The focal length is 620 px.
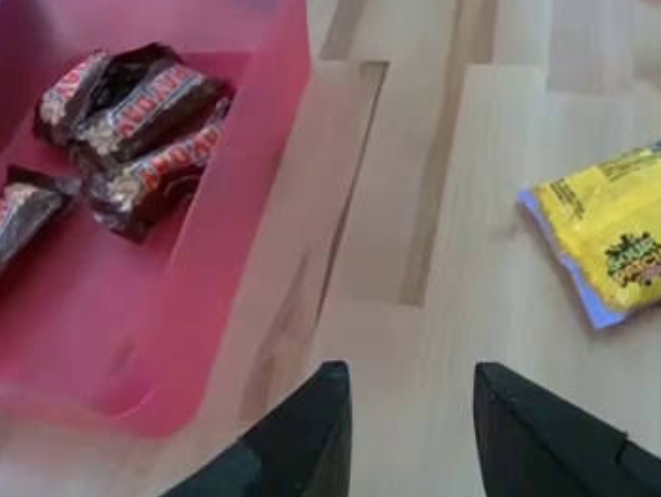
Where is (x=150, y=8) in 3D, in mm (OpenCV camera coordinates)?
(-106, -141, 374)

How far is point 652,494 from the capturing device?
0.059 m

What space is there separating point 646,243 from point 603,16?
170 mm

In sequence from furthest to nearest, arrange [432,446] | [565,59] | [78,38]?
[78,38], [565,59], [432,446]

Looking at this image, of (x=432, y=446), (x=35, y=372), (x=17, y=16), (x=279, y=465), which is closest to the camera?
(x=279, y=465)

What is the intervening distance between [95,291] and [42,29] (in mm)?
193

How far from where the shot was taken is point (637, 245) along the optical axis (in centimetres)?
24.2

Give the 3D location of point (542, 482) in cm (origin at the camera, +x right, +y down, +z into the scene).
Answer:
(2.6, 2.9, 7.3)

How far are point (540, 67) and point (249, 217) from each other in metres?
0.179

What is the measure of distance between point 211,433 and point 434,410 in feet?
0.298

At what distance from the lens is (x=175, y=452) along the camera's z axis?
24.6 cm

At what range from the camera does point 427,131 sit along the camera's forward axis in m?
0.320

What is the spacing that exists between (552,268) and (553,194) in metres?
0.035

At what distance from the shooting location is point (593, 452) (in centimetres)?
6.8

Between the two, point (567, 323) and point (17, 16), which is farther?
point (17, 16)

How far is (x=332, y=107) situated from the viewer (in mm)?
342

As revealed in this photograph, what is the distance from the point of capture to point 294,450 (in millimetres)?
70

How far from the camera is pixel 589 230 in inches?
10.08

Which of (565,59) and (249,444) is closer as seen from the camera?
(249,444)

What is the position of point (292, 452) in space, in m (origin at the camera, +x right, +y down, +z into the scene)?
(-0.004, 0.024, 0.070)

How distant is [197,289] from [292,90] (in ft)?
0.457

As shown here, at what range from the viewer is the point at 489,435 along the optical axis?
92mm

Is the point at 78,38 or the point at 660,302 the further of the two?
the point at 78,38
